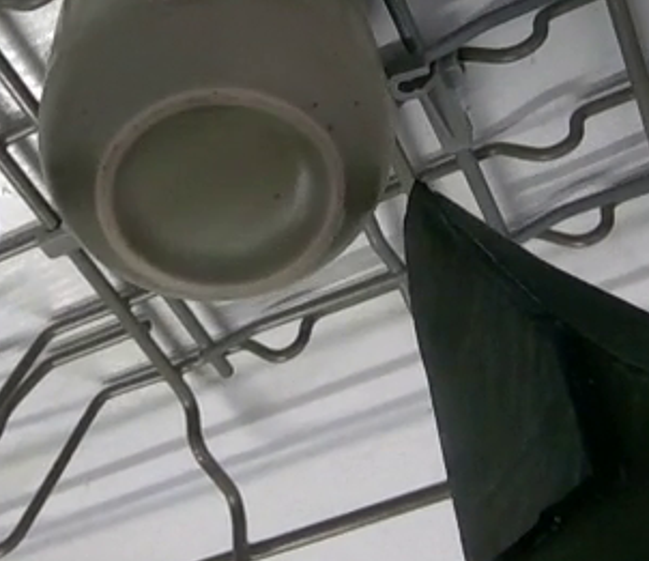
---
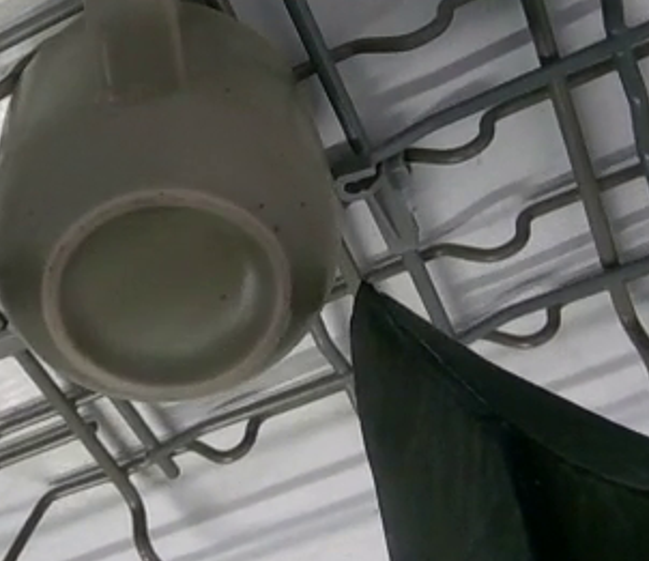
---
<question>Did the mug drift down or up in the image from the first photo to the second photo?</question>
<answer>down</answer>
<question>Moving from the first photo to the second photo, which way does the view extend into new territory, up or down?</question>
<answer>up</answer>
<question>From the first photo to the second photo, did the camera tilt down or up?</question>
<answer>up</answer>
